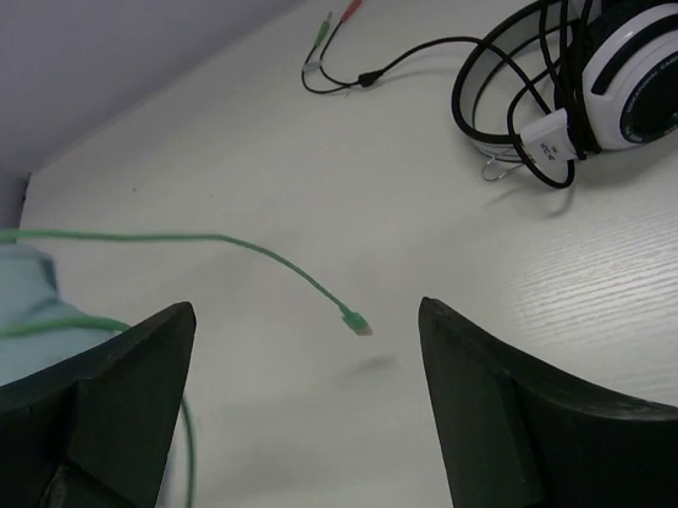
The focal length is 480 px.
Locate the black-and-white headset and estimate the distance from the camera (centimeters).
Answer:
(613, 77), 30.8 centimeters

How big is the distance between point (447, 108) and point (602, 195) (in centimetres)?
16.7

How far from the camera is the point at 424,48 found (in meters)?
0.507

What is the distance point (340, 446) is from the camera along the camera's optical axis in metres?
0.396

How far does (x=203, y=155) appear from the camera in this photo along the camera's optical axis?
630mm

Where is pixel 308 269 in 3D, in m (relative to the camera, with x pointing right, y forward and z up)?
(-0.030, 0.477, -0.015)

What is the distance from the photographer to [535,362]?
0.097m

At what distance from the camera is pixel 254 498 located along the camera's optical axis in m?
0.417

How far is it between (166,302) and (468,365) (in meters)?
0.514

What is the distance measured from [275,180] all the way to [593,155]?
31.7 cm

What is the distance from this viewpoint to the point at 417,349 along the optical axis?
394mm

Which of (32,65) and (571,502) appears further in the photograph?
(32,65)

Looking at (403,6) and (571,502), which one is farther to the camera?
(403,6)

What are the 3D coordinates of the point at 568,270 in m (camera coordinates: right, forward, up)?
(0.169, 0.359, -0.012)

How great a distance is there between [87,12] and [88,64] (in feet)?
0.295

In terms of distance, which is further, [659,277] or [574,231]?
[574,231]

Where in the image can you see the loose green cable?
(259, 248)

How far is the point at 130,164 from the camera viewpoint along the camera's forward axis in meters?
0.713

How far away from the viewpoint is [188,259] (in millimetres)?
570
